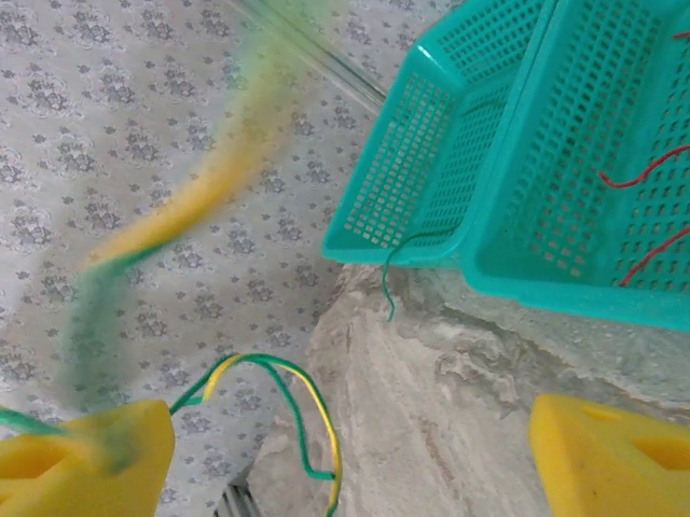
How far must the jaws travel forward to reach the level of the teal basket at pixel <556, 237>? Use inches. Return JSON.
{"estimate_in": 8.9}

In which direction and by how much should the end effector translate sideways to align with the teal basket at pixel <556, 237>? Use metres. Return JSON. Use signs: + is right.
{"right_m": 0.160}

